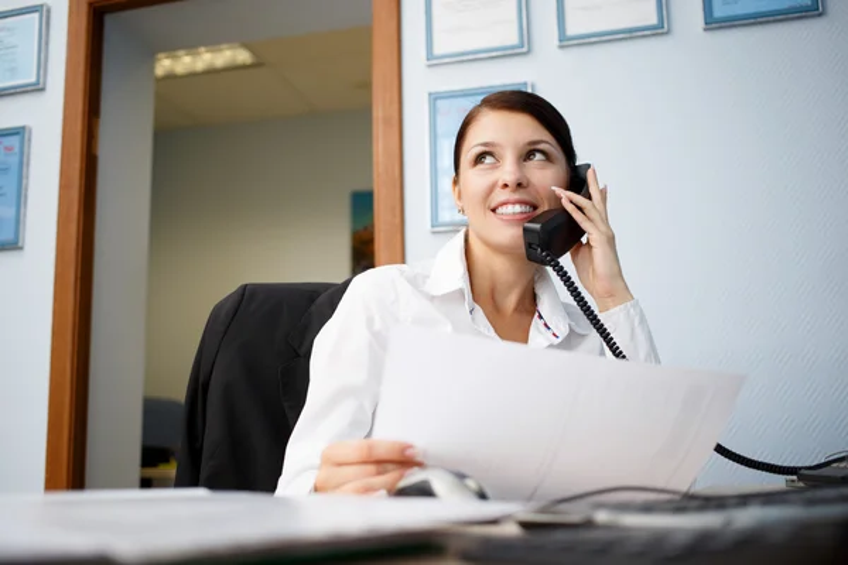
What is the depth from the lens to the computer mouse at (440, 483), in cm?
52.8
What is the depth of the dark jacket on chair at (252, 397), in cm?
108.9
